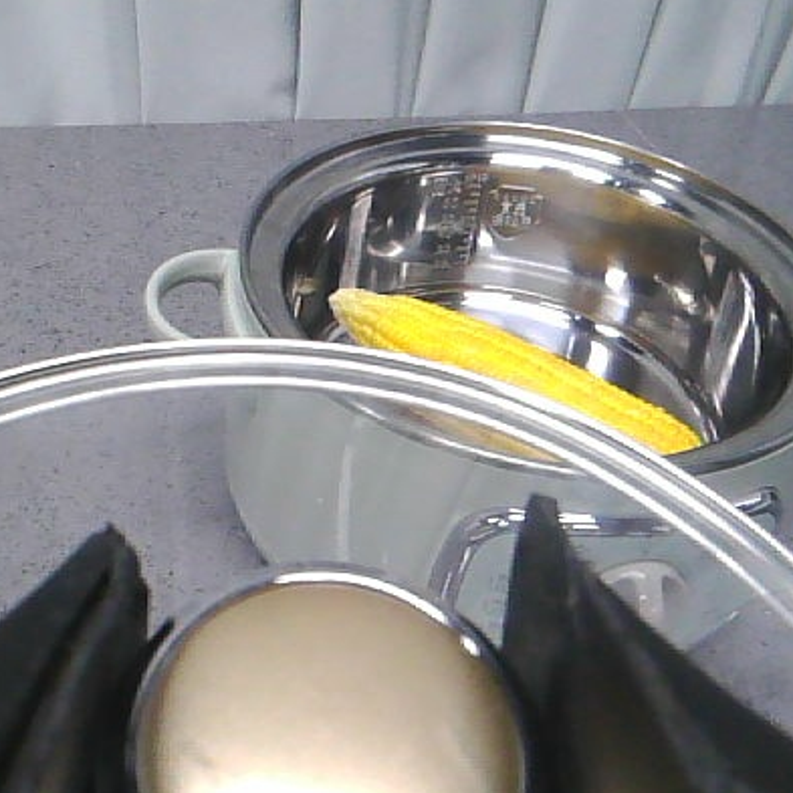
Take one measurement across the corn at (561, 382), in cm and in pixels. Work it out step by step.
True span ≈ 16.7 cm
Opposite edges: (329, 298), (693, 431)
Span in pixels = √((693 - 329)² + (431 - 298)²) = 388 px
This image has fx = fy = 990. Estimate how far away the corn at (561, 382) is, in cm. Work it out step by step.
Distance = focal length · true span / span in pixels = 990 · 16.7 / 388 = 42.6 cm
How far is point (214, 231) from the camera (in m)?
0.639
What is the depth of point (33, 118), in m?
0.725
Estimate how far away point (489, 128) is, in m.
0.473
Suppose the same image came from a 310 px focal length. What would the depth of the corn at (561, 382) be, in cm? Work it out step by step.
Distance = focal length · true span / span in pixels = 310 · 16.7 / 388 = 13.3 cm
